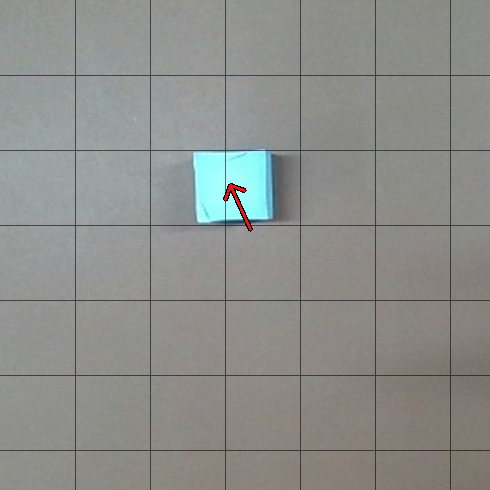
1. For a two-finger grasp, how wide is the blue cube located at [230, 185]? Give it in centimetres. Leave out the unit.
6.7
